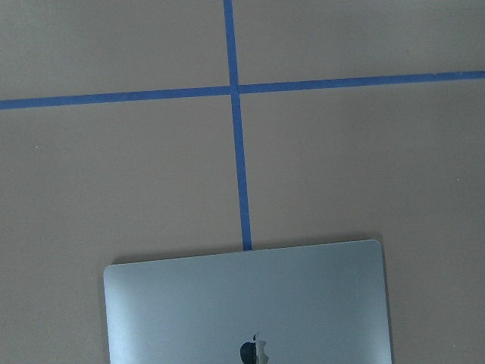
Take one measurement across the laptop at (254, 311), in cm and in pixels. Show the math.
Real size ≈ 30.0 cm
Opposite edges: (108, 323), (386, 301)
Size in pixels = √((386 − 108)² + (323 − 301)²) = 279 px
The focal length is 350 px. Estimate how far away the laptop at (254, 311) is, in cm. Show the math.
Distance = focal length × real size ÷ size in pixels = 350 × 30.0 ÷ 279 = 37.6 cm
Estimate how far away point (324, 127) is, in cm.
39.6
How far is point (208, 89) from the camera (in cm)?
39.0
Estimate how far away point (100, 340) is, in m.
0.376
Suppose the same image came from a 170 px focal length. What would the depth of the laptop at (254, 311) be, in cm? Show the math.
Distance = focal length × real size ÷ size in pixels = 170 × 30.0 ÷ 279 = 18.3 cm
